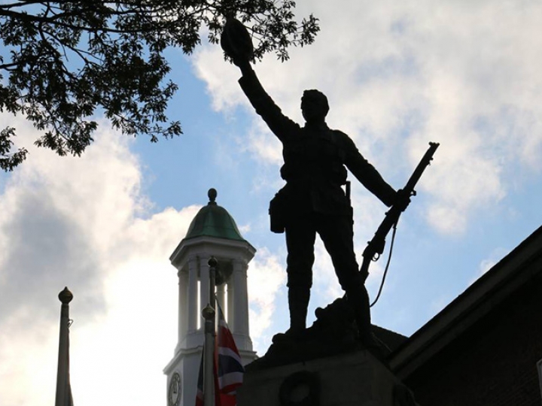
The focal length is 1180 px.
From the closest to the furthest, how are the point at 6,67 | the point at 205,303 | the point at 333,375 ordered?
the point at 333,375
the point at 6,67
the point at 205,303

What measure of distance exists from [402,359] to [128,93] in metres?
6.40

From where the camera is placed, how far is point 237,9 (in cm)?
1576

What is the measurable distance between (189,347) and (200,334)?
854mm

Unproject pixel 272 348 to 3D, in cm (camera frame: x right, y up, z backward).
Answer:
(1, -123, -995)

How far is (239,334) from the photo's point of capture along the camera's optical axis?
5140cm

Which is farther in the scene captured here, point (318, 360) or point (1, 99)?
point (1, 99)

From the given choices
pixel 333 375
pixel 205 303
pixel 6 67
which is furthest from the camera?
pixel 205 303

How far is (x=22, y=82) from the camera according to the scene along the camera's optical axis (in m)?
15.8

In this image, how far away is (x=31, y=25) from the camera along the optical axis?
15.4m

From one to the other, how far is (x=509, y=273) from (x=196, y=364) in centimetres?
3543

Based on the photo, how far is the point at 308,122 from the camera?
1074 cm

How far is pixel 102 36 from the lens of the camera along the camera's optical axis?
625 inches

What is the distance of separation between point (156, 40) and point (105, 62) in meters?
0.76

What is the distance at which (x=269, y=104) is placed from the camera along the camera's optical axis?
35.3 feet

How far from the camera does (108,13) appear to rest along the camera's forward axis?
50.9 ft

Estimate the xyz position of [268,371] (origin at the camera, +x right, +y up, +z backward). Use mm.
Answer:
(-22, -1401, -9813)

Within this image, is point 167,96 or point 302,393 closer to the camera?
point 302,393

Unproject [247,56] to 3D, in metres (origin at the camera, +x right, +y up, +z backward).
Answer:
(-0.22, 1.34, -10.81)

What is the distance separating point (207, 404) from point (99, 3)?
19.2 feet

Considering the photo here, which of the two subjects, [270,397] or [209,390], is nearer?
[270,397]

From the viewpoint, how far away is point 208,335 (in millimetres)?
17824

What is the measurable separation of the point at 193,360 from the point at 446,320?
33.9 meters
